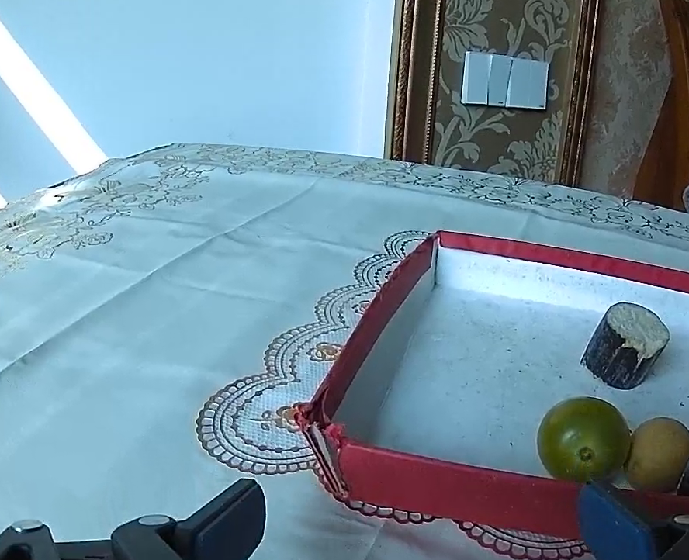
(1) What's the z-distance of point <596, 420> from the camera? [inches] Tell me briefly.
Solution: 7.3 inches.
(2) What's the z-distance of point <93, 152> from the camera? [inches] Tell me briefly.
Solution: 32.6 inches.
(3) What's the z-distance of point <433, 537> from the camera? [inches] Tell me briefly.
Solution: 6.9 inches.
(4) What's the z-distance of point <366, 395> from the camera? [inches] Tell me briefly.
Solution: 9.0 inches.
(5) What's the z-distance of point <42, 6> from the camera? [inches] Tell me briefly.
Solution: 28.0 inches.
(6) What's the z-distance of point <353, 8> from the camera? [inches] Tell me briefly.
Solution: 33.3 inches.
(7) How far does point <42, 6> sit from point <599, 195>? [inches] Tell me briefly.
Solution: Just about 31.7 inches.
(8) How far into the scene is point <599, 195>, counting from the camera? [inches] Tell me briefly.
Solution: Estimated at 23.2 inches.
